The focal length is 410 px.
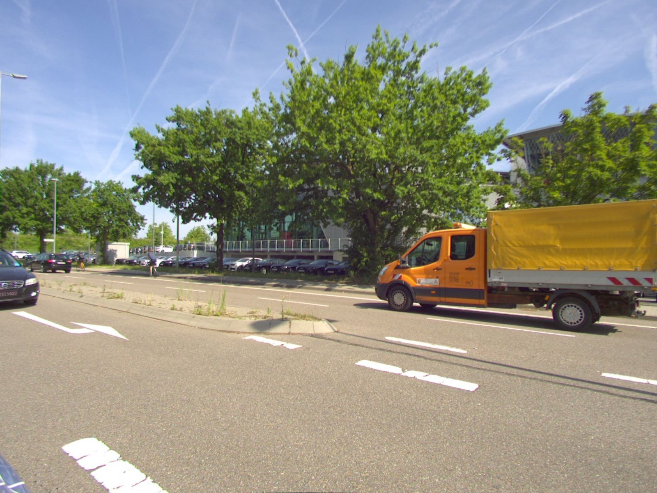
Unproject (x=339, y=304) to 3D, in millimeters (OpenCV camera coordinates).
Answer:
(325, 1754, 12802)

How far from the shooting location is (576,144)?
1405cm

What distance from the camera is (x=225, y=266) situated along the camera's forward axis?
33.0 metres

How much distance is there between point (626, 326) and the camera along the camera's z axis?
806cm

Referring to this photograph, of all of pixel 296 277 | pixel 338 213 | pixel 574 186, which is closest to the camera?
pixel 574 186

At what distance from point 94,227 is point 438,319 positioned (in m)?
41.0

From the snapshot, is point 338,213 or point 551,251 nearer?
point 551,251

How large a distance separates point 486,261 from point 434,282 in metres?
1.37

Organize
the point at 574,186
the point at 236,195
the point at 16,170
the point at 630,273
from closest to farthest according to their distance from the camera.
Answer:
the point at 630,273, the point at 574,186, the point at 236,195, the point at 16,170

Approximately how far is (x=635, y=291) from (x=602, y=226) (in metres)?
1.32

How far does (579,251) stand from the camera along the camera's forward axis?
8.53 m

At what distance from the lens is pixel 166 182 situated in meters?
23.6

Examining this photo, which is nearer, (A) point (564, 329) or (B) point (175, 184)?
(A) point (564, 329)

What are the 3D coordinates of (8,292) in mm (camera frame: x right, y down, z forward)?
(-8101, 1130, 9953)

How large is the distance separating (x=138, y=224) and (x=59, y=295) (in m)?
32.1

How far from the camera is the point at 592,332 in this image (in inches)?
333

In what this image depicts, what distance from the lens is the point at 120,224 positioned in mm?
39951

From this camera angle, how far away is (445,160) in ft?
62.5

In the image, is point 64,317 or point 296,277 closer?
point 64,317

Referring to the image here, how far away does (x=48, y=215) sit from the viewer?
50.9 m

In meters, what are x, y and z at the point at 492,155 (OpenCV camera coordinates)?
(8.31, -4.47, 21.24)

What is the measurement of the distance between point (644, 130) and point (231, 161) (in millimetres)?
20002

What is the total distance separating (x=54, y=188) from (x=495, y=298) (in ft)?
194
